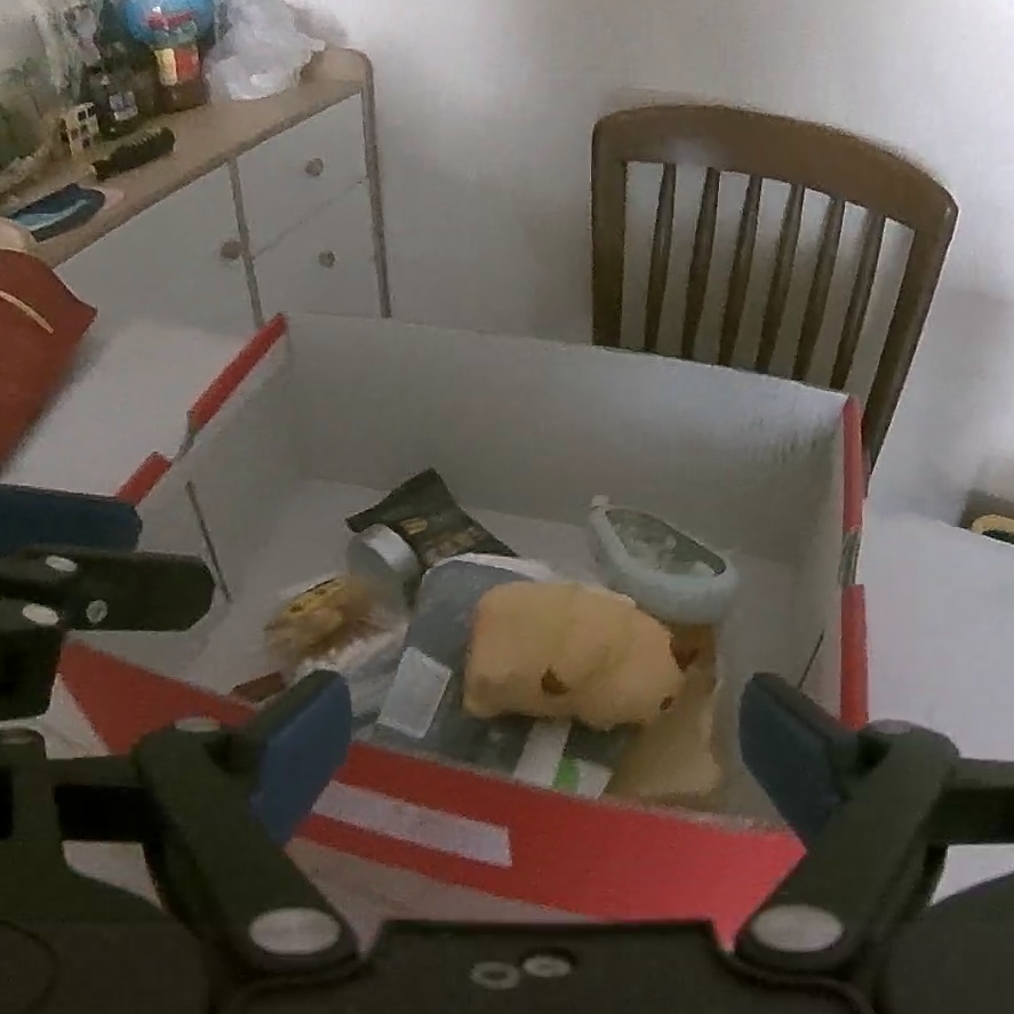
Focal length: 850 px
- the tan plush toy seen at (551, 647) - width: 42 millimetres
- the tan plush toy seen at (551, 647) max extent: 66 millimetres
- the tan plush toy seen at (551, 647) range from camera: 259 millimetres
